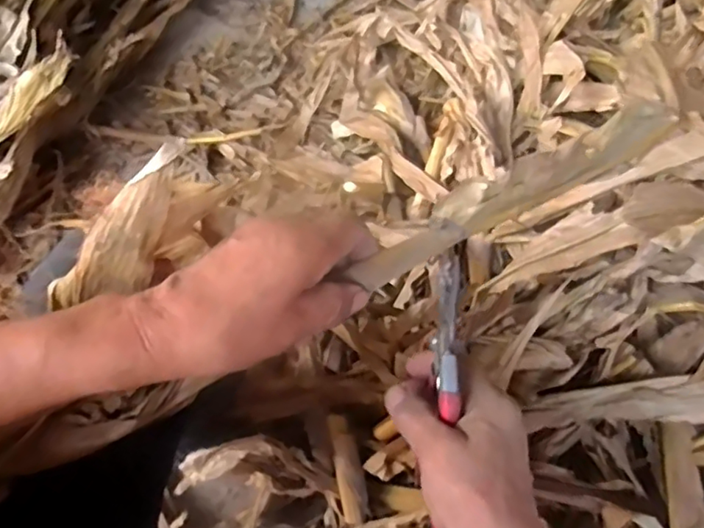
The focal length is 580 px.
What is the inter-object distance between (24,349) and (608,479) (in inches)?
26.17

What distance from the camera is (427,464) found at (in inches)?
12.99

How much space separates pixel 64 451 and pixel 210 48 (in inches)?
38.84

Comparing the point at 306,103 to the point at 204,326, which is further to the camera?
the point at 306,103

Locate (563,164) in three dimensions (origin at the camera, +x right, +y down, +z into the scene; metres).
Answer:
(0.143, -0.068, 0.388)

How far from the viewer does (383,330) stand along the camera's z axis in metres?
0.660

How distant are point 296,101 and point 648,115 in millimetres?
751

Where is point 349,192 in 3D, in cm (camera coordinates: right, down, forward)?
(-0.3, -10.8, 86.6)

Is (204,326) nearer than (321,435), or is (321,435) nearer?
(204,326)

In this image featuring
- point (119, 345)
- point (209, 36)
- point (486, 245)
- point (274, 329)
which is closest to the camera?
point (119, 345)

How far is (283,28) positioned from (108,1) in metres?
0.340

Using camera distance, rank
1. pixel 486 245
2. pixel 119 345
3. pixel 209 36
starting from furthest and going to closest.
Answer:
pixel 209 36, pixel 486 245, pixel 119 345

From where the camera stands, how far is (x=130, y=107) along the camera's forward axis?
1.076 m

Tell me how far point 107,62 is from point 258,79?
262mm

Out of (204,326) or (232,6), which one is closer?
(204,326)

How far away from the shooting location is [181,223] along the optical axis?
0.345 meters

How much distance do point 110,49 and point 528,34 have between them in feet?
2.365

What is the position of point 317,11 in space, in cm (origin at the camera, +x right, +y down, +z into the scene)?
(-7.2, -52.9, 120.6)

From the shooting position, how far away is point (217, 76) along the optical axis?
1093 mm

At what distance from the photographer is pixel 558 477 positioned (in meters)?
0.712

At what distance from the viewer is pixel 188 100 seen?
3.516ft

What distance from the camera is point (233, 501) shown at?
0.810 m

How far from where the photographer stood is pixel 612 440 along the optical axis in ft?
2.242
